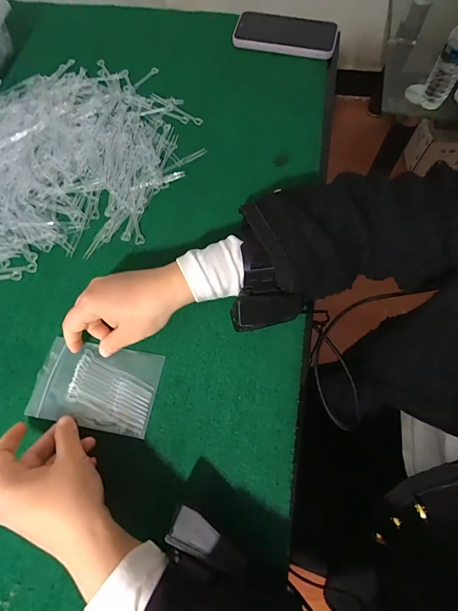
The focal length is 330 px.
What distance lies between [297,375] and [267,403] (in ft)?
0.14

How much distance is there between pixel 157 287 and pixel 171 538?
20.2 cm

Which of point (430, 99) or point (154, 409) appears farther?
point (430, 99)

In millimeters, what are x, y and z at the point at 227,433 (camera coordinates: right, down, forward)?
(-2, 124, 330)

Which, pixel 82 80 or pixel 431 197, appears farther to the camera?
pixel 82 80

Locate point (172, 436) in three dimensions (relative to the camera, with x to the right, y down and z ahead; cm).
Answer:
(-5.4, 12.7, 33.1)

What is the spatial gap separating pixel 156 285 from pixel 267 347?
0.13 meters

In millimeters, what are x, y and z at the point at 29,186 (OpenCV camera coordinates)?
(-254, -152, 428)

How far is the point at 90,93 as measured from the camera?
1.583 feet

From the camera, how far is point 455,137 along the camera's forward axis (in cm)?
105.9

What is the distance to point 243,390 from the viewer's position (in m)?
0.34

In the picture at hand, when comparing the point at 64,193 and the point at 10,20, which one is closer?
the point at 64,193

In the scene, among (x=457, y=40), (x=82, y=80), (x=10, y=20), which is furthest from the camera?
(x=457, y=40)

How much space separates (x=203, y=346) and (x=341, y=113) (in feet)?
4.30

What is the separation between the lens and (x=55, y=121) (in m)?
0.46

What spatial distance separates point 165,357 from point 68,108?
385mm

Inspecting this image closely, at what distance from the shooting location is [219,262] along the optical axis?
31.4 cm

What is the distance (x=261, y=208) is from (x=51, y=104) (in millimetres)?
369

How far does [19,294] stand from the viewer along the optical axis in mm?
392

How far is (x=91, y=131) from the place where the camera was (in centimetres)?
45.1

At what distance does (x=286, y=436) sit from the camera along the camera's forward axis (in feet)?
1.06

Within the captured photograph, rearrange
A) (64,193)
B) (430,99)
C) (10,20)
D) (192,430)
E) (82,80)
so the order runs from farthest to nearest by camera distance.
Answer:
(430,99) > (10,20) > (82,80) > (64,193) > (192,430)

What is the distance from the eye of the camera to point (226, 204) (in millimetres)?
423
